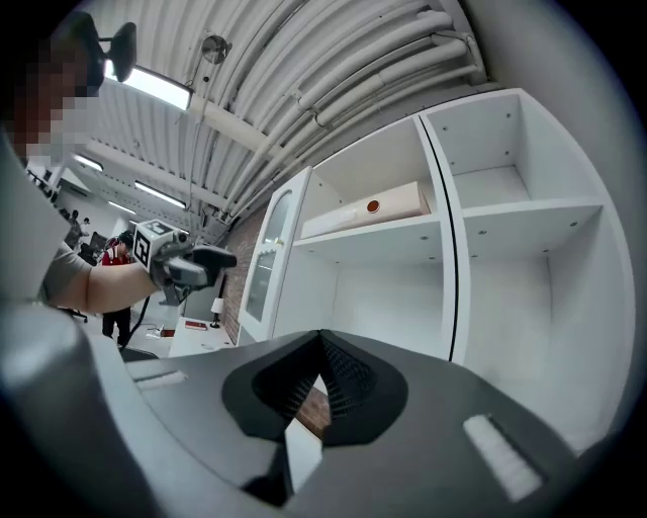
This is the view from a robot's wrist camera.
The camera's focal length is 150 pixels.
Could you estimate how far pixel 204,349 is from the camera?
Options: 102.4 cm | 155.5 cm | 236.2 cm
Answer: 102.4 cm
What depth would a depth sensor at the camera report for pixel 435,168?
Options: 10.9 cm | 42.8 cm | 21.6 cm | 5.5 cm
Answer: 21.6 cm
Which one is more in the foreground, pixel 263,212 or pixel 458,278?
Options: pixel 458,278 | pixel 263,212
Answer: pixel 458,278
